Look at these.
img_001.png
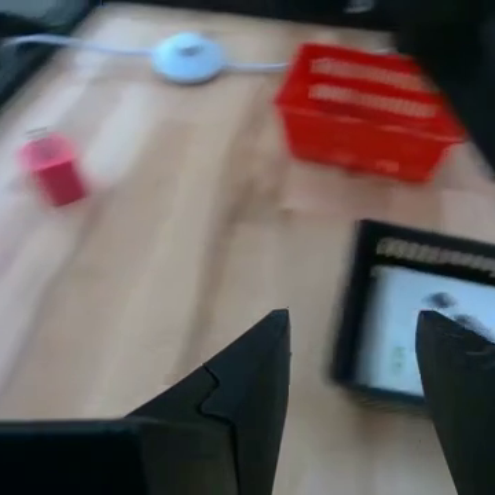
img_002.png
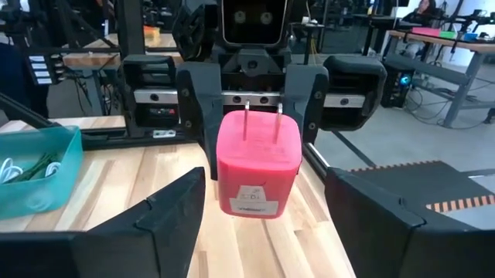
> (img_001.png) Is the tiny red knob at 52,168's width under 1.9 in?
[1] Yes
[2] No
1
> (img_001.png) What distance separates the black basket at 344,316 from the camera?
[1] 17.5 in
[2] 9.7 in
2
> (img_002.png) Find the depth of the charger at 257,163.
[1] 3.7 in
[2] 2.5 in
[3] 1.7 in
1
